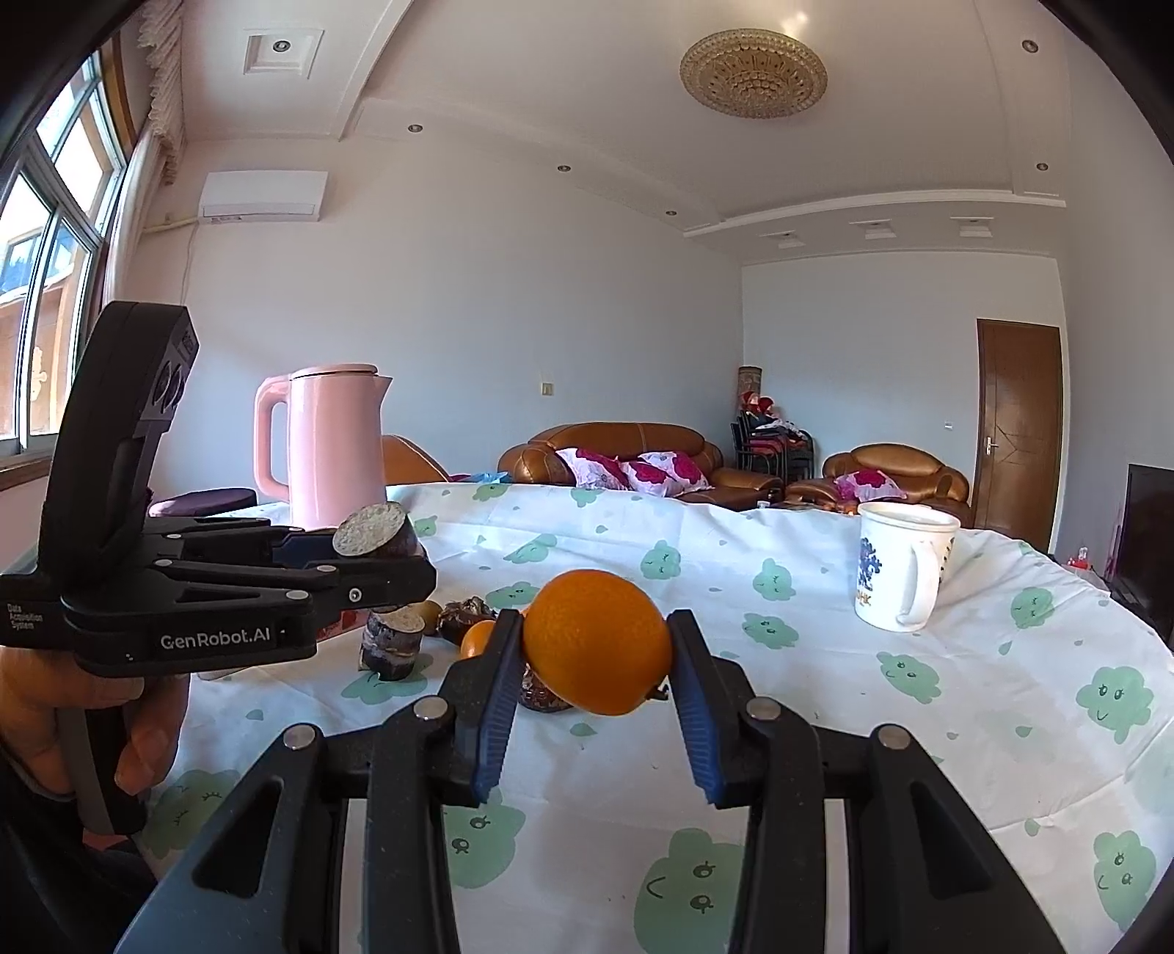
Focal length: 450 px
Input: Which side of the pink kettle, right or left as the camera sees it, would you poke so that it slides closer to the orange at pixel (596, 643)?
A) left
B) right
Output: A
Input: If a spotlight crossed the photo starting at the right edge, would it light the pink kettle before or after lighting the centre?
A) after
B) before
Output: A
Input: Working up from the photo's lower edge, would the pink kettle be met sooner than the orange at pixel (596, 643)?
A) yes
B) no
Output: B
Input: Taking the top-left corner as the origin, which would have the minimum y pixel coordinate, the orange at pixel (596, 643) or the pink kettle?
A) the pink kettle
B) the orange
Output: A
